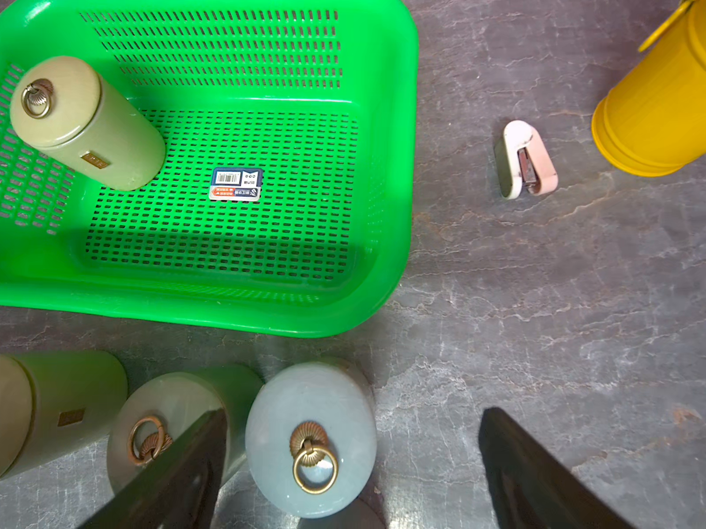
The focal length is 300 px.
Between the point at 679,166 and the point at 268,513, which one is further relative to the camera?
the point at 679,166

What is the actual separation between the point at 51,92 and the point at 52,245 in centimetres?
14.2

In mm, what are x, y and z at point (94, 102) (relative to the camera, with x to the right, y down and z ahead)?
(-215, -125, 240)

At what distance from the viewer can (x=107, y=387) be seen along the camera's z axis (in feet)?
0.849

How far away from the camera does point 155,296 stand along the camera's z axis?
0.635 ft

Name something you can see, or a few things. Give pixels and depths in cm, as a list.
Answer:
- small stapler [523, 161]: 27.6 cm
- olive canister [13, 422]: 19.1 cm
- small sticker [236, 184]: 31.1 cm
- blue-grey canister [311, 440]: 17.1 cm

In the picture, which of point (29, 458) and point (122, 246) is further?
point (122, 246)

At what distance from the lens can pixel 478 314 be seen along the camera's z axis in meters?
0.271

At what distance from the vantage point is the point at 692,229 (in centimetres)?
27.3

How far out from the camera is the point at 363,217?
0.291 meters

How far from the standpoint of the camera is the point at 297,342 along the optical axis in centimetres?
27.7

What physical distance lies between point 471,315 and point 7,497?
0.444 metres

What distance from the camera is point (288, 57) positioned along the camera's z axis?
0.286 metres

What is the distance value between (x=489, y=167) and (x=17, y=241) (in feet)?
1.499

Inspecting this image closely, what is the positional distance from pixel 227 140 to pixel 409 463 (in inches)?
13.69

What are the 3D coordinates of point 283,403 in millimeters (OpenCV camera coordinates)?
(-43, 79, 182)

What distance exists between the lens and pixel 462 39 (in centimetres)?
33.4

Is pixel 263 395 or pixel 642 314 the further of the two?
pixel 642 314
